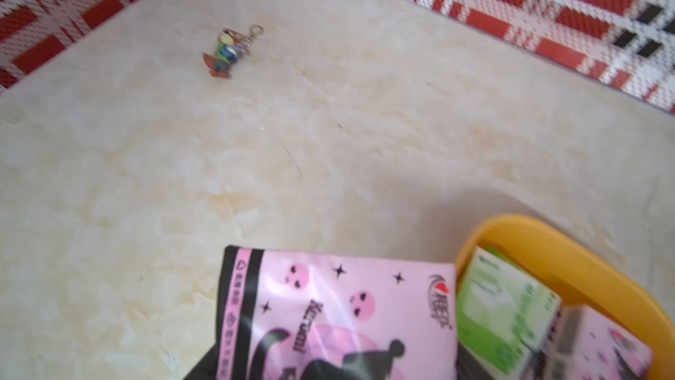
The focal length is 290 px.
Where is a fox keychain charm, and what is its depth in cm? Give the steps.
Pixel: (232, 41)
Endpoints: (218, 36), (243, 56)
Span in pixels = sqrt((243 - 218)**2 + (56 - 36)**2) = 32 px
Real span ~ 4.5 cm
Distance from the camera = focal length * real span / span in pixels = 290 * 4.5 / 32 = 40.8 cm
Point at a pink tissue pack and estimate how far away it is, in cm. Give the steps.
Pixel: (336, 330)
Endpoints: (218, 350), (456, 350)
Span in pixels = 456 - 218 = 238 px
Real span ~ 6.2 cm
Distance from the camera = focal length * real span / span in pixels = 290 * 6.2 / 238 = 7.6 cm
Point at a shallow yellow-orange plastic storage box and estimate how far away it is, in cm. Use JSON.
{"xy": [580, 277], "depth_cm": 25.0}
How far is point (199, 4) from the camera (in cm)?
48.1
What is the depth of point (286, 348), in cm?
7.2
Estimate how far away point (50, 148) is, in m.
0.357
